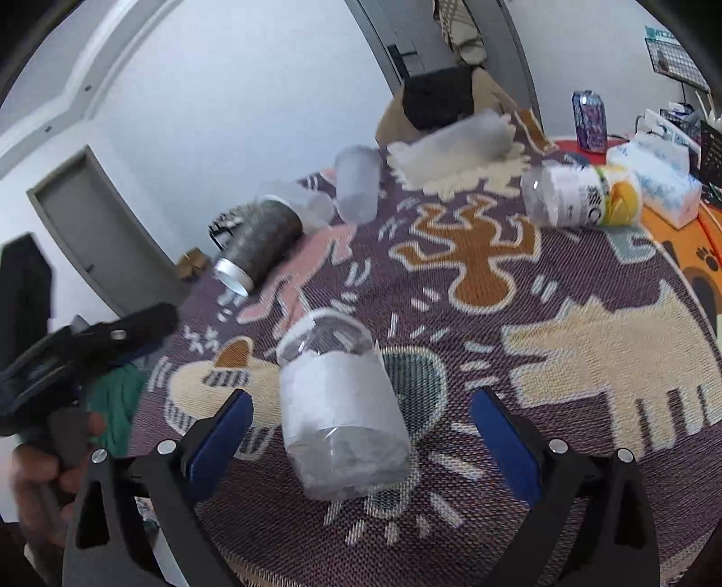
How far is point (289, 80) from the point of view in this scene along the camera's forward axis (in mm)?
1245

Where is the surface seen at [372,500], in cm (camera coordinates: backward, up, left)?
(-14.4, -12.0, -0.7)

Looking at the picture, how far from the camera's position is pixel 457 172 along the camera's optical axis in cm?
38.1

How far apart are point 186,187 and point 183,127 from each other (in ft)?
1.833

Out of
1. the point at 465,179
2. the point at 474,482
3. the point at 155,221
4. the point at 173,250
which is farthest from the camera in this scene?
the point at 173,250

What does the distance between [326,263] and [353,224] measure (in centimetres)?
7.9

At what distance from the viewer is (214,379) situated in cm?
28.0

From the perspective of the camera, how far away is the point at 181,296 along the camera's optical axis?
2515 mm

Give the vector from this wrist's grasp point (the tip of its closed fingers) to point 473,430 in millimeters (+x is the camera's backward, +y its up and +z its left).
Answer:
(-21, -39, -69)

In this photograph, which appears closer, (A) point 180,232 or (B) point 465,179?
(B) point 465,179

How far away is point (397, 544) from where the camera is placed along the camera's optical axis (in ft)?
0.387

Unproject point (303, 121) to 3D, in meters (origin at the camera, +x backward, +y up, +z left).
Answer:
(-1.469, 1.216, 0.374)

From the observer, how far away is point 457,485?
0.131 m

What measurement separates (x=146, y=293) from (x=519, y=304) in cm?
293.5

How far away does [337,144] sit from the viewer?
1.581 m

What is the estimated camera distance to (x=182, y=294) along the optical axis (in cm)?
252.1

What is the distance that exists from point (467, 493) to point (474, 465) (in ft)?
0.058

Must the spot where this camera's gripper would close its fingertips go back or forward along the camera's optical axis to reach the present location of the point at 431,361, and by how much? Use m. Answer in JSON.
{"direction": "forward", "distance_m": 0.067}

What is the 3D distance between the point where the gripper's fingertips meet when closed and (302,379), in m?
0.035

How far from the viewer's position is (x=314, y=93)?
1.319m

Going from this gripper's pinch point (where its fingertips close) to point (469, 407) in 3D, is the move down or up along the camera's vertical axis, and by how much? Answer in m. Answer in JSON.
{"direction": "down", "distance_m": 0.026}

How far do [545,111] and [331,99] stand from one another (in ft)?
4.360

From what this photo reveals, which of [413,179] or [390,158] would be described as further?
[390,158]

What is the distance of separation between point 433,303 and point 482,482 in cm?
15.0

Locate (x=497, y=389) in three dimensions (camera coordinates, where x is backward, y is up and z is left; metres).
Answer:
(-0.160, -0.052, -0.089)

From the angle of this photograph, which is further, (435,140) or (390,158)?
(390,158)

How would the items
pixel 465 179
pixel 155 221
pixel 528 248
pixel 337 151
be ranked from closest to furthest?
pixel 528 248, pixel 465 179, pixel 337 151, pixel 155 221
